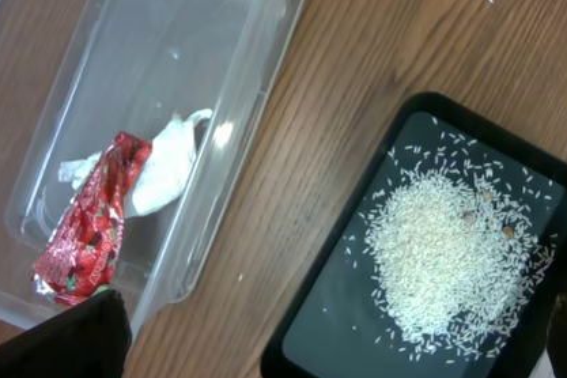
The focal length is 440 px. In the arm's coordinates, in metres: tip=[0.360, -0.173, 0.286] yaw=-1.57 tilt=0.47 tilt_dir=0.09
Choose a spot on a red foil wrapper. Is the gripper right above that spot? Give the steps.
Red foil wrapper: at (97, 227)
Going straight down, the gripper lands at: (353, 207)
Error right in the picture ≈ -0.195 m
Error up in the picture ≈ -0.013 m
Picture right, in the arm's axes = (cos(yaw), sin(yaw)) = (cos(-1.57), sin(-1.57)) = (0.001, -1.000)
Picture up, in the arm's axes = (-sin(yaw), cos(yaw)) = (1.000, 0.001)
Move = error right · picture right + error up · picture up = -0.195 · (0.001, -1.000) + (-0.013) · (1.000, 0.001) = (-0.013, 0.195) m
Goal = tip + move = (0.360, -0.173) + (-0.013, 0.195) = (0.347, 0.022) m
Distance to move = √((-0.013)² + 0.195²) = 0.195 m
Lined up (within 0.02 m)? 0.195 ≥ 0.02, so no
